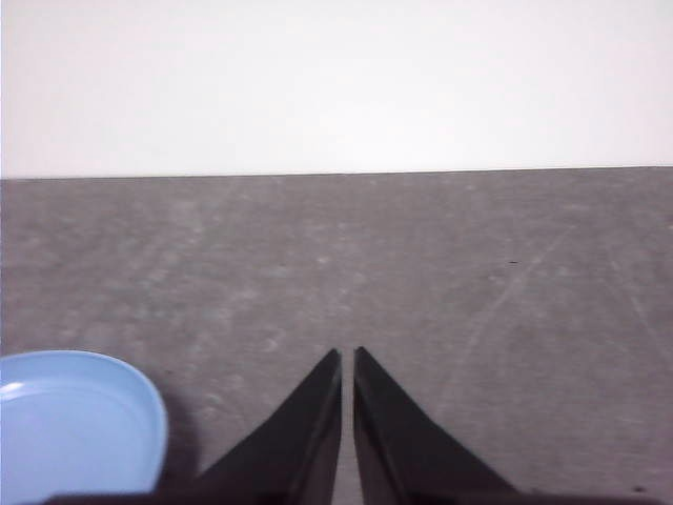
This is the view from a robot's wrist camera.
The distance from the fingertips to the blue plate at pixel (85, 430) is 9.3 in.
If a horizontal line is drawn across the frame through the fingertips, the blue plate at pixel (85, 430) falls below it.
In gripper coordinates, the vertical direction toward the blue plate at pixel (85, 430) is down.
